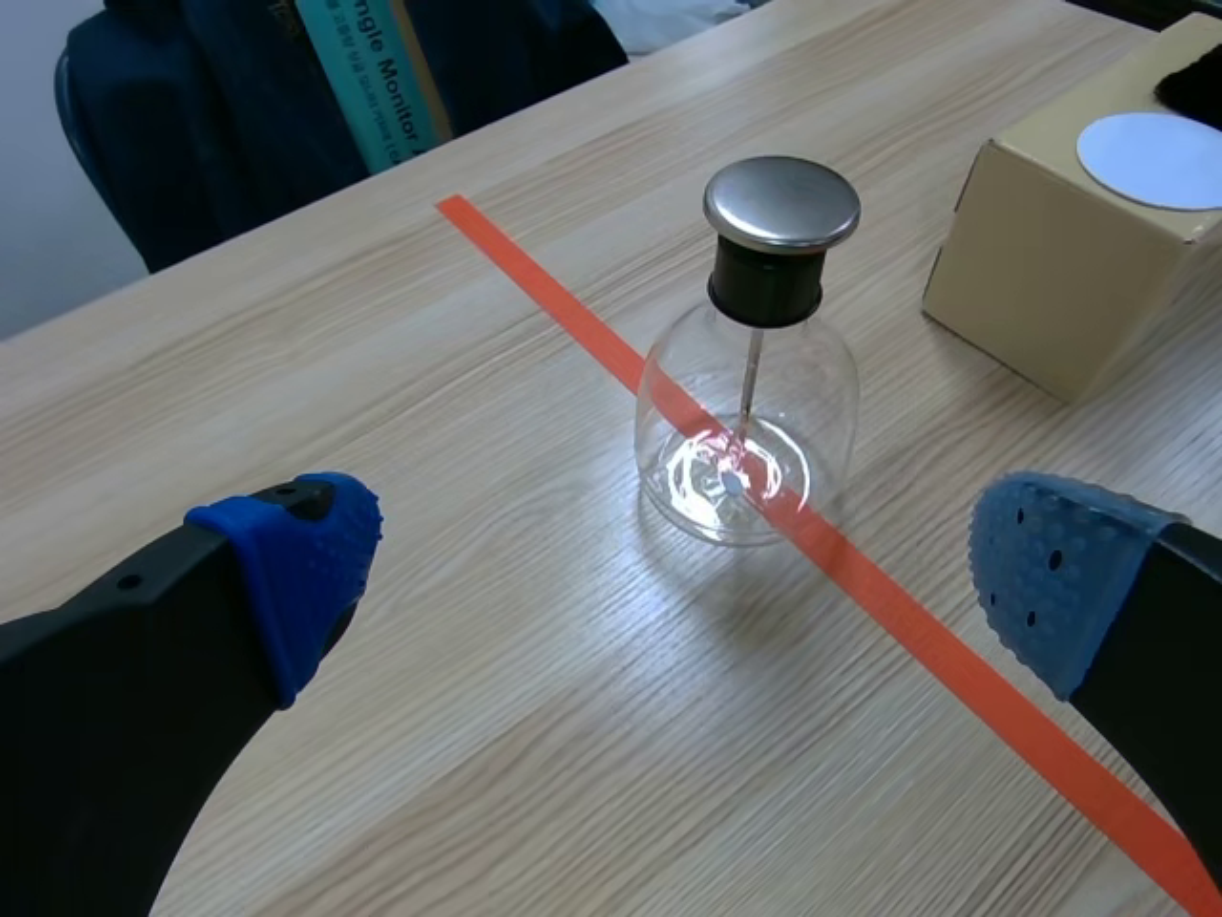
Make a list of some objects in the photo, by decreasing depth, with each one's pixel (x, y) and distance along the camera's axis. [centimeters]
1. teal box: [361, 46]; 54.4 cm
2. cardboard box: [1051, 272]; 34.2 cm
3. white round disc: [1154, 159]; 31.6 cm
4. clear glass jar: [749, 396]; 28.0 cm

